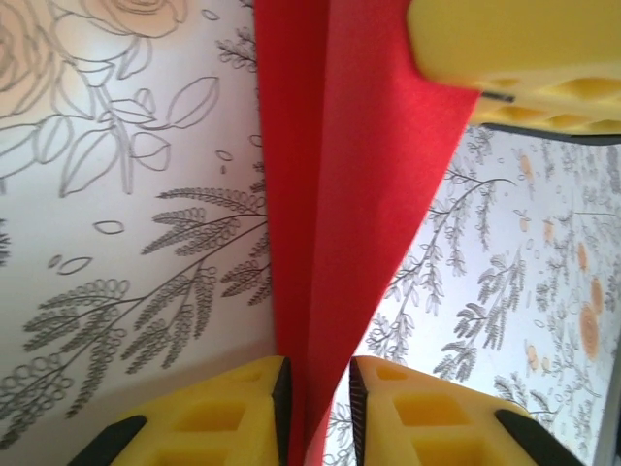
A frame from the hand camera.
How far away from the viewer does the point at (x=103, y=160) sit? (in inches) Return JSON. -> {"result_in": 3.2}
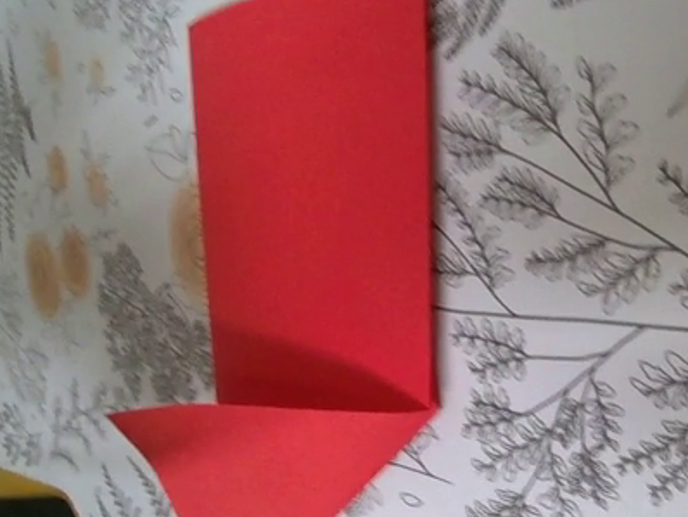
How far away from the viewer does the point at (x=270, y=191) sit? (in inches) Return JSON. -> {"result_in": 7.3}
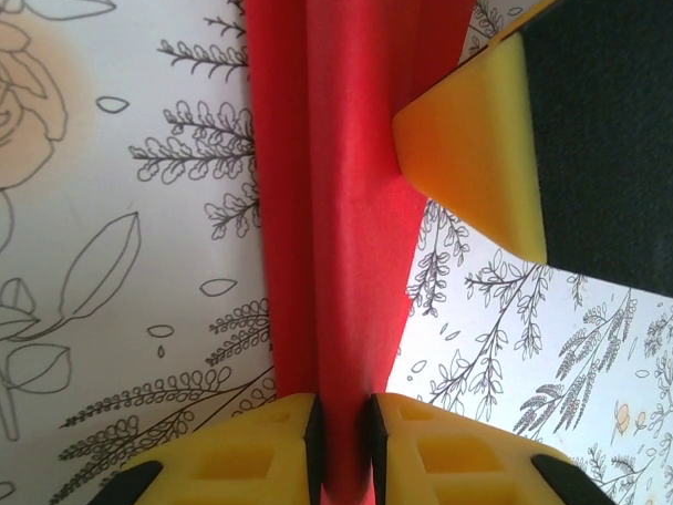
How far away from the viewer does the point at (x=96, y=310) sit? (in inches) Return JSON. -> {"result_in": 2.9}
